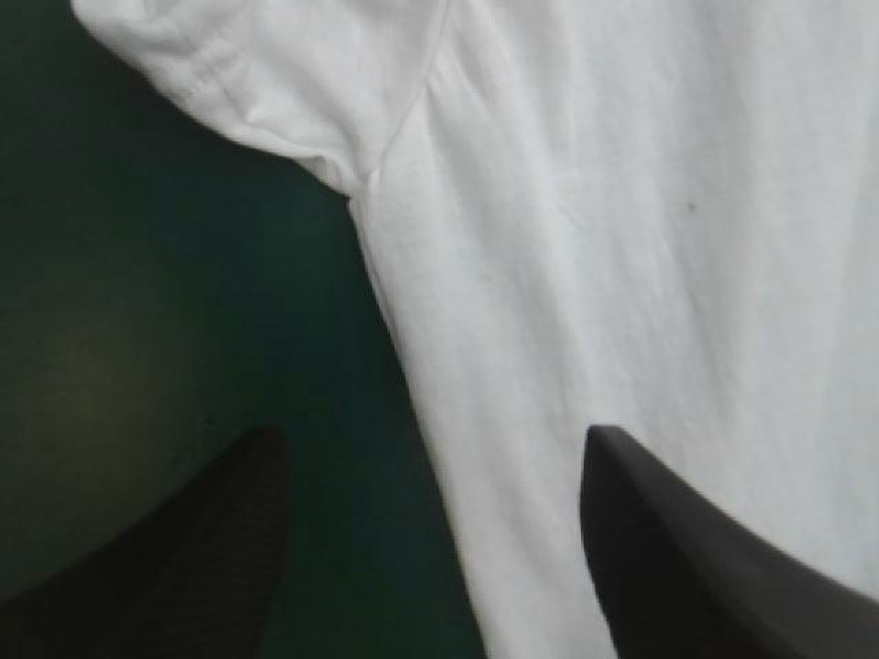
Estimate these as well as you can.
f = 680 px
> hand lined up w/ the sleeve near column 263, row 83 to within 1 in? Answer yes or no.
no
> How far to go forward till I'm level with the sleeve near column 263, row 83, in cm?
approx. 7.9 cm
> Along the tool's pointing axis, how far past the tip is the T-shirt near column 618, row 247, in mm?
approx. 80 mm
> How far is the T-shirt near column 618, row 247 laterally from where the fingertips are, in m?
0.050 m right
